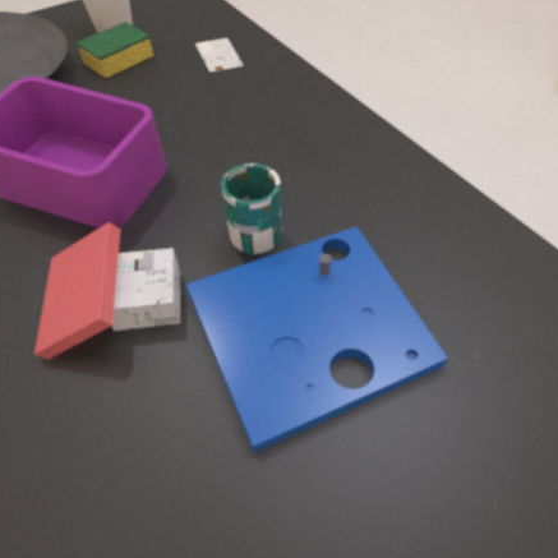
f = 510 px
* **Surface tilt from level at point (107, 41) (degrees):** 0
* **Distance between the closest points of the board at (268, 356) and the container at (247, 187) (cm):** 1.9
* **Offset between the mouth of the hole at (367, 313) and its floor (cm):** 0.3
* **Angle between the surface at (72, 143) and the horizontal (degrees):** 0
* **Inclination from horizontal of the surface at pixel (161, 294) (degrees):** 0
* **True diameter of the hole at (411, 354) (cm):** 1.2
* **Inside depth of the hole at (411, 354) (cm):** 0.7
